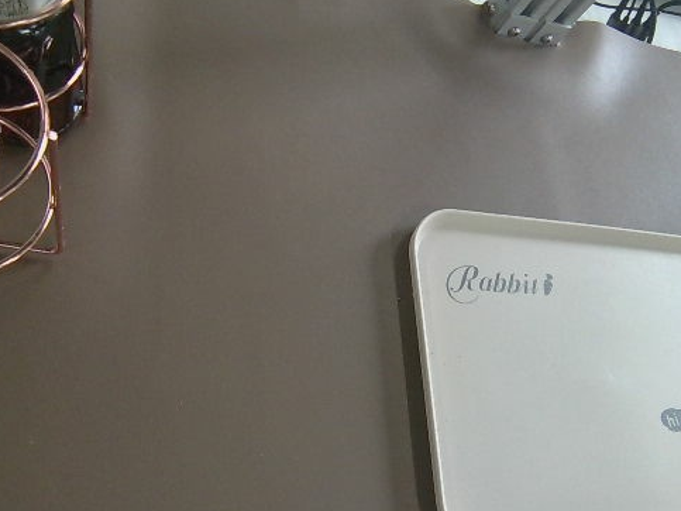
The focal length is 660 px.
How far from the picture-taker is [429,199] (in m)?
0.457

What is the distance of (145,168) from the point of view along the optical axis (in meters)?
0.390

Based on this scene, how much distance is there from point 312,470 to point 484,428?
0.115 metres

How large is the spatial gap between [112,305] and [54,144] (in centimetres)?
11.3

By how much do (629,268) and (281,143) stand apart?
0.278 metres

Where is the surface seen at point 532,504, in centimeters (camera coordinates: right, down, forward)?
(11.7, 15.2, 39.3)

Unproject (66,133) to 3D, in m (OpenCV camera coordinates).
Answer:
(-0.158, -0.070, 0.381)

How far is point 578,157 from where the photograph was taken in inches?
20.73

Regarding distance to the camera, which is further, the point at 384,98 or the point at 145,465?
the point at 384,98

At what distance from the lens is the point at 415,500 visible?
0.369 metres

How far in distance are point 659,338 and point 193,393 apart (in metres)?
0.341

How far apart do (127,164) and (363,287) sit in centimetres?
15.9

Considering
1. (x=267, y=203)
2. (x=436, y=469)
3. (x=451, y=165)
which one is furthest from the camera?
(x=451, y=165)

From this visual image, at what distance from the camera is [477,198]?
0.472 m

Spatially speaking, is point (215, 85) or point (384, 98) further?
point (384, 98)

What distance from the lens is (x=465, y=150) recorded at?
1.594 ft

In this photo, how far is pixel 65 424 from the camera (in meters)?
0.320

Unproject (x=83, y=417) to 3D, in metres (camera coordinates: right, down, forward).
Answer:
(-0.129, 0.081, 0.324)

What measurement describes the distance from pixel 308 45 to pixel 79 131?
0.566 feet

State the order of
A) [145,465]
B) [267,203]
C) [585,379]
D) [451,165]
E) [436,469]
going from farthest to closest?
1. [451,165]
2. [585,379]
3. [267,203]
4. [436,469]
5. [145,465]

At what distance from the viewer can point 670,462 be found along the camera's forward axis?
44.2cm

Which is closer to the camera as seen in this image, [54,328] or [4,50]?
[4,50]

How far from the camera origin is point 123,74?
1.340 feet
